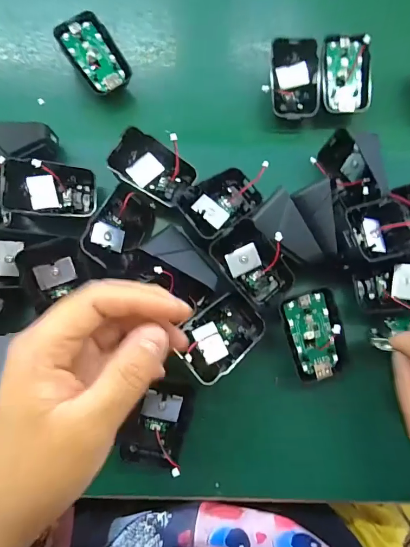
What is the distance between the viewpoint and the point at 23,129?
0.294 m

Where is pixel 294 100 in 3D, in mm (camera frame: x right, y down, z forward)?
(85, -163, 345)

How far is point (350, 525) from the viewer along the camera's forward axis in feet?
1.363

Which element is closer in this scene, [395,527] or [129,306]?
[129,306]

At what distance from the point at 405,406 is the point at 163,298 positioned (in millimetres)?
185

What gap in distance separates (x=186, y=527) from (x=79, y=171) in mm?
285

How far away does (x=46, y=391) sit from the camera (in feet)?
0.503

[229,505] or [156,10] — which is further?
[156,10]

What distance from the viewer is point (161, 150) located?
0.308 meters

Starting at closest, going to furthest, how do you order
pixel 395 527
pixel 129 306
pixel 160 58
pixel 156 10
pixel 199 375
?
pixel 129 306 → pixel 199 375 → pixel 160 58 → pixel 395 527 → pixel 156 10

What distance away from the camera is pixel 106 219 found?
300 mm

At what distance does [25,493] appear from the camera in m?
0.146

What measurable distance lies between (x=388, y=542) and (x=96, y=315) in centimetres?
46.0

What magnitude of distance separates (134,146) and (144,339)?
188 millimetres

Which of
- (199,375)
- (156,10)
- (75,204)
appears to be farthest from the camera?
(156,10)

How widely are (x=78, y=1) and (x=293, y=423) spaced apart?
105.1 cm

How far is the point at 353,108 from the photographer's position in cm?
33.8

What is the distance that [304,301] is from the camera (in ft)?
0.899

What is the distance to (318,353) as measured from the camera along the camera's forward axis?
0.282 m

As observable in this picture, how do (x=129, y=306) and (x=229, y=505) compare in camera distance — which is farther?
(x=229, y=505)

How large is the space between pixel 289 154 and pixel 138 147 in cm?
15.9

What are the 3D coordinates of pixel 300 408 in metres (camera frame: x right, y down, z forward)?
(0.080, 0.114, 0.308)

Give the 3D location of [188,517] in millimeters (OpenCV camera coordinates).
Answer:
(-12, 181, 271)
